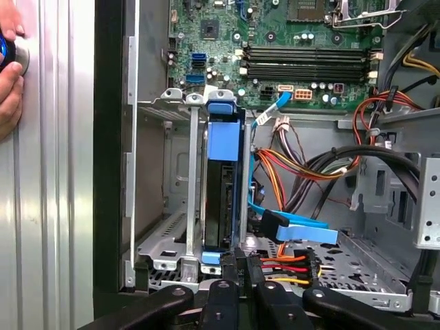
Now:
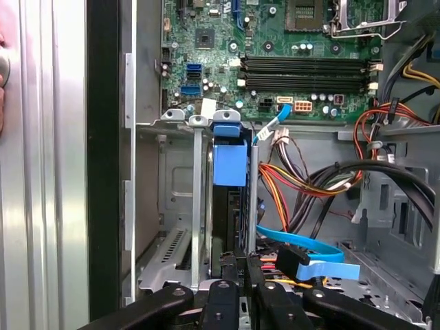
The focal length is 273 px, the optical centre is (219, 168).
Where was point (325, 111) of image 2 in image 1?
[325, 100]
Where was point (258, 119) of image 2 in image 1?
[260, 107]
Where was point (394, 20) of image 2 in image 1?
[394, 10]
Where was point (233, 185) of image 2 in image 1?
[226, 160]
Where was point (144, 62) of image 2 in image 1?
[150, 52]
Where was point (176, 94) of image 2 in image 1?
[181, 82]
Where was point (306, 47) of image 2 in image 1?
[307, 37]
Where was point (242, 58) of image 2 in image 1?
[244, 48]
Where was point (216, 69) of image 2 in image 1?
[219, 58]
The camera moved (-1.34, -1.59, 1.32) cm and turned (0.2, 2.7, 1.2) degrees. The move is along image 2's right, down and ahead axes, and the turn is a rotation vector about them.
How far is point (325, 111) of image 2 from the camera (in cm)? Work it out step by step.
Same point in image 1: (325, 100)
Lens distortion: small
With the camera's turn undone = (325, 100) rotated by (-0.2, -2.7, -1.2) degrees = (309, 100)
Shift in x = 309 - 325 = -16 px
Pixels from centre = 309 - 219 = 90 px
Depth = (focal length * move right - pixels from centre * move ahead) / shift = (273 * (-1.34) - 90 * 1.32) / (-16) = (-365.82 - 118.8) / (-16) = -484.62 / (-16) = 30.3 cm
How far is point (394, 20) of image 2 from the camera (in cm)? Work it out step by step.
Same point in image 1: (394, 10)
Lens distortion: small
With the camera's turn undone = (394, 10) rotated by (-0.2, -2.7, -1.2) degrees = (373, 12)
Shift in x = 373 - 394 = -21 px
Pixels from centre = 373 - 219 = 154 px
Depth = (focal length * move right - pixels from centre * move ahead) / shift = (273 * (-1.34) - 154 * 1.32) / (-21) = (-365.82 - 203.28) / (-21) = -569.1 / (-21) = 27.1 cm
